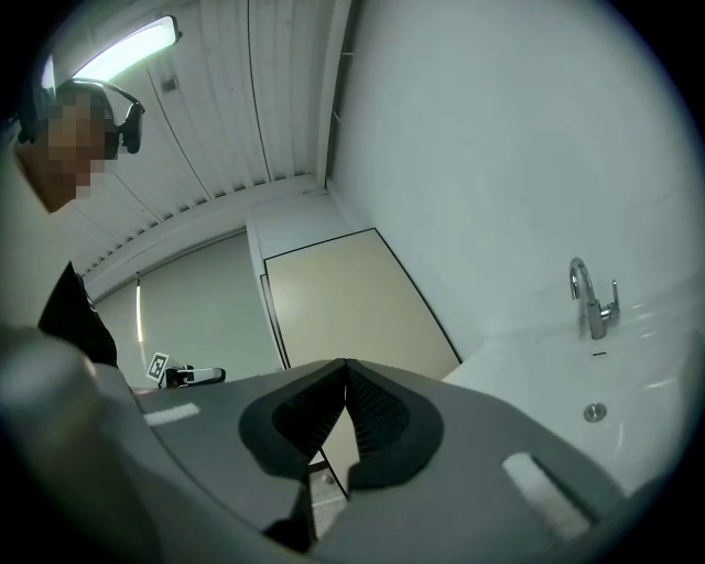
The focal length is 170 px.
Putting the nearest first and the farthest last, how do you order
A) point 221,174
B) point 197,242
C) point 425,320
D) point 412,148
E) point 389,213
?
1. point 412,148
2. point 425,320
3. point 389,213
4. point 221,174
5. point 197,242

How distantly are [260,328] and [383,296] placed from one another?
1.264m

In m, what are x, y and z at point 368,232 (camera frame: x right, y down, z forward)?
(0.162, -0.361, 1.320)

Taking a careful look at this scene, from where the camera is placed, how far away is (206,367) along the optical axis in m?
1.265

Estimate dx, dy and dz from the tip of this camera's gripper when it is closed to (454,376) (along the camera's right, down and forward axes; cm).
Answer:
(45.1, 36.2, 46.1)

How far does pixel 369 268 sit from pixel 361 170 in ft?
2.733

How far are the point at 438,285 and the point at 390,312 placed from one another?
1.092 ft

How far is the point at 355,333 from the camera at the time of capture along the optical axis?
919 millimetres

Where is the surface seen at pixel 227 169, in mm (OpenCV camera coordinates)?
(-1271, -1138, 1332)

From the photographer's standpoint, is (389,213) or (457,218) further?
(389,213)

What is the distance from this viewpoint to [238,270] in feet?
5.429

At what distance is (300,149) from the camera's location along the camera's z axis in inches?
60.04

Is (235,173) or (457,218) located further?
(235,173)

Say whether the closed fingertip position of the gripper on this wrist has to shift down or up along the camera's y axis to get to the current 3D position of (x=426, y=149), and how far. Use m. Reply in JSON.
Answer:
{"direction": "up", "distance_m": 0.682}

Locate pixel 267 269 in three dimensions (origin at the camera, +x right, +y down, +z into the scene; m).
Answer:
(-0.568, -0.055, 1.092)

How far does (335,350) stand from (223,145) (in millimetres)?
1997

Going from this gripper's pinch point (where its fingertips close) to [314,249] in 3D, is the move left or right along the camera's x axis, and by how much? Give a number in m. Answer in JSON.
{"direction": "left", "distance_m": 0.243}

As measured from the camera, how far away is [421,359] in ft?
2.806

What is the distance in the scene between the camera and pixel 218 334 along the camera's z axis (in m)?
1.402

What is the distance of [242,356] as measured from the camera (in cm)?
139.0

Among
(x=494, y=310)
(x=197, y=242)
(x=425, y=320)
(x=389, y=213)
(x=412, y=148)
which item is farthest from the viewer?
(x=197, y=242)

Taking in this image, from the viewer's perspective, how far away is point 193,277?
1.520m

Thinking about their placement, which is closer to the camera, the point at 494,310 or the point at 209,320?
the point at 494,310

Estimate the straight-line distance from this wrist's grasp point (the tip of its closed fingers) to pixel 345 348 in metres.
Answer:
0.837

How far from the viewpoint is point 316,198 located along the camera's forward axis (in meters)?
1.882

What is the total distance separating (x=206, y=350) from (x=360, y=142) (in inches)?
94.79

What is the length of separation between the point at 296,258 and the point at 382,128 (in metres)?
1.049
